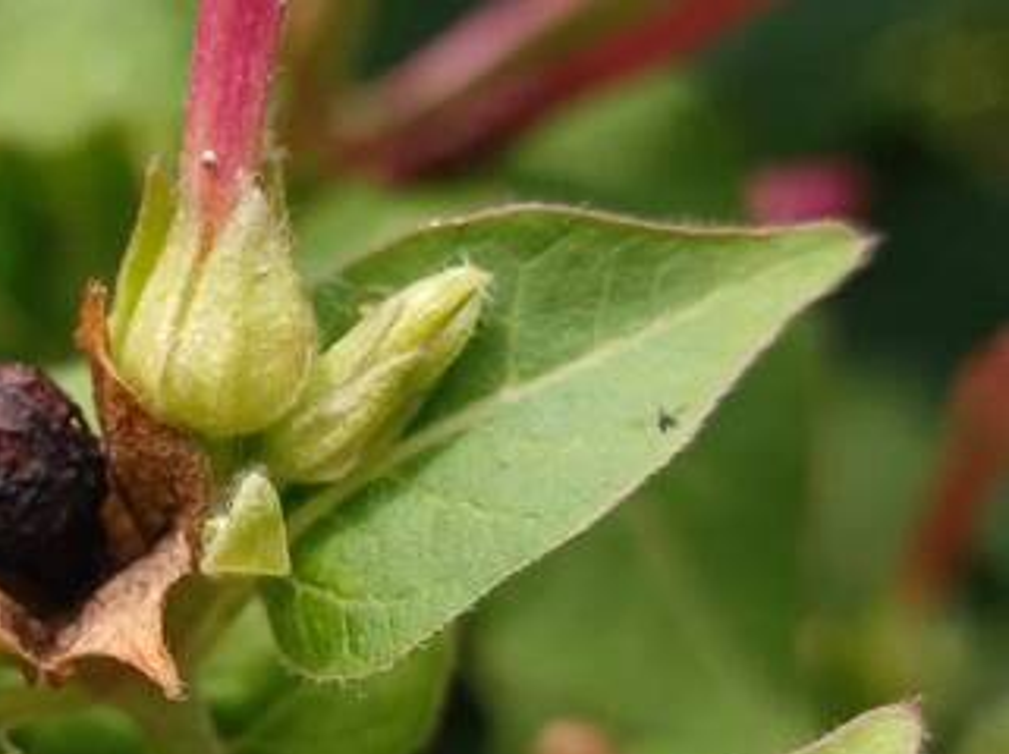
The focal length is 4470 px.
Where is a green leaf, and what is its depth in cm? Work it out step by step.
Location: (532, 409)
Endpoints: (281, 636), (840, 227)
Size in the image = √((840 − 281)² + (636 − 227)²) = 693 px
Physical size ≈ 2.3 cm
Distance = focal length × physical size / size in the image = 4470 × 2.3 / 693 = 14.8 cm
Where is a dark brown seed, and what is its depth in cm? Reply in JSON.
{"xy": [14, 479], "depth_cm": 14.6}
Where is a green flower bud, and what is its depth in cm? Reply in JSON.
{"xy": [212, 315], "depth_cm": 14.6}
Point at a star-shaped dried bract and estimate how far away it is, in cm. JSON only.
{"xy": [133, 541], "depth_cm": 15.0}
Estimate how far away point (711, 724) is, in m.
0.20
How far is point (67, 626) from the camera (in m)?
0.15
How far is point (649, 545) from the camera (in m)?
0.20
